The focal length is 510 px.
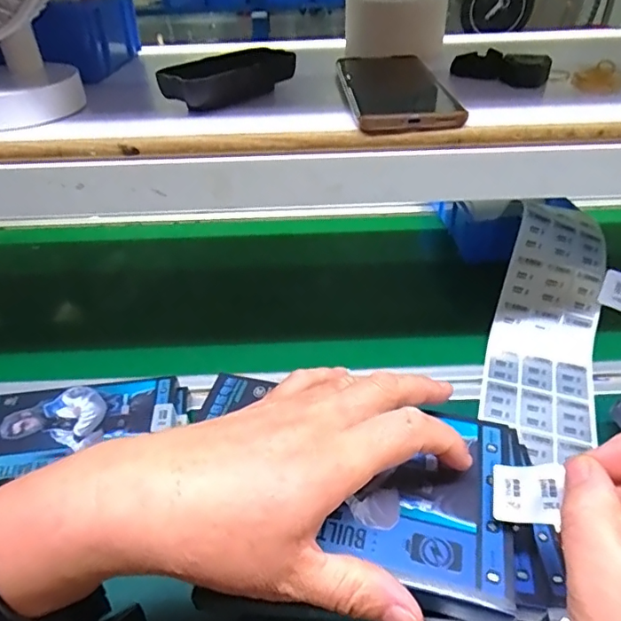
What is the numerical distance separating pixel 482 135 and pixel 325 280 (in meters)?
0.307

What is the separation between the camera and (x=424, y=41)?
0.515 metres

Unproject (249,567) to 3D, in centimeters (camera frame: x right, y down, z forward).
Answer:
(-2.3, 9.6, 19.1)

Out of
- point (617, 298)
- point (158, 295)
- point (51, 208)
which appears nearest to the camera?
point (617, 298)

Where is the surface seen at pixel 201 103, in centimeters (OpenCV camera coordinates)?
(-8.0, -15.3, 37.7)

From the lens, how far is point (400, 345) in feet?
1.770

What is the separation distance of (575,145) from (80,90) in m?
0.380

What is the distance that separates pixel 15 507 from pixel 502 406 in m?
0.383

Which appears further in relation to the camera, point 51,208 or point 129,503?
point 51,208

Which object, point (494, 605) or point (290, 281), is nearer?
point (494, 605)

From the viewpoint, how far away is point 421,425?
0.714ft

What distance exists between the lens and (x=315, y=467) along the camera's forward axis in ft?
0.662

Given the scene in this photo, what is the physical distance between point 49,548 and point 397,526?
0.464 feet

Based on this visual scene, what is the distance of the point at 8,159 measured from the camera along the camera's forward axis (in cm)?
36.0

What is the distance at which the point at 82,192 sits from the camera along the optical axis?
0.374 m

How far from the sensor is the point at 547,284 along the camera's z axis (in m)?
0.507

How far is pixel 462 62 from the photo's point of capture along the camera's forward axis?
455mm

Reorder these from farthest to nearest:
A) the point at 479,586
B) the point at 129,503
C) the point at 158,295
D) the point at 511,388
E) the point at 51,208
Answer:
the point at 158,295, the point at 511,388, the point at 51,208, the point at 479,586, the point at 129,503

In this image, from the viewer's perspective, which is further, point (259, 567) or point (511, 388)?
point (511, 388)

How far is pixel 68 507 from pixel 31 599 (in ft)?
0.131

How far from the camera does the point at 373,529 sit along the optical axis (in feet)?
0.752

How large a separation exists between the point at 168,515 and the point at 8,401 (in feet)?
1.030

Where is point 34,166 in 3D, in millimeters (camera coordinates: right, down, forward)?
(-197, -103, 363)
